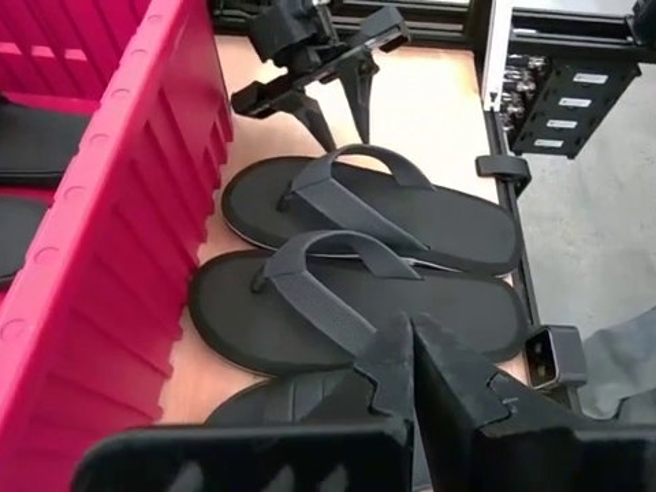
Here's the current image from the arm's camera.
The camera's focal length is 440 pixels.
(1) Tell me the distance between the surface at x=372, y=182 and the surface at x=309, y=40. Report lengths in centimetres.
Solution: I'd say 14.1 centimetres.
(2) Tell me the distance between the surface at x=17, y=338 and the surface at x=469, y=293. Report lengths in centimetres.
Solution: I'd say 31.4 centimetres.
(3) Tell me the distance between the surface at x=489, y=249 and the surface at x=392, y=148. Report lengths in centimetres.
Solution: I'd say 16.4 centimetres.
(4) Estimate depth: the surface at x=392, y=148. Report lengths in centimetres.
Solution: 49.3 centimetres, roughly.
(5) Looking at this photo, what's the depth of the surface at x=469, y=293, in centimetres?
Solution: Looks like 37.8 centimetres.
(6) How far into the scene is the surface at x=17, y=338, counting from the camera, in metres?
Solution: Maybe 0.177 metres.
